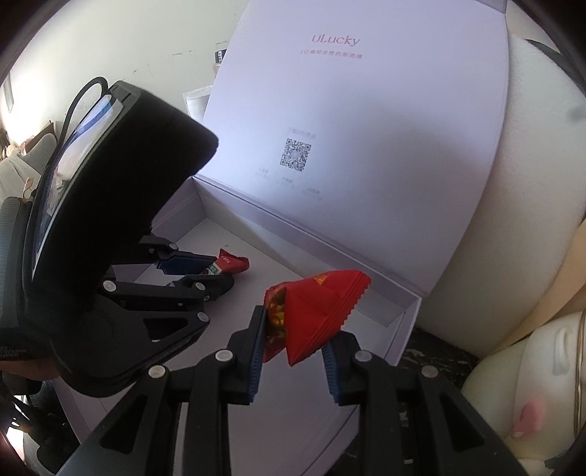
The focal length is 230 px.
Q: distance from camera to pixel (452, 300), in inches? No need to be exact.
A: 5 in
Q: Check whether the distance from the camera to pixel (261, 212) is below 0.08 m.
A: no
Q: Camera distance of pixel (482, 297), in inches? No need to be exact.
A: 4 in
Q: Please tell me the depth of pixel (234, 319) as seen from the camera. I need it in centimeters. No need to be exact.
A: 17 cm
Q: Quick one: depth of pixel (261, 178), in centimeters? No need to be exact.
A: 15 cm
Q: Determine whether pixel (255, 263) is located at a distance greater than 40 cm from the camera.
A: no
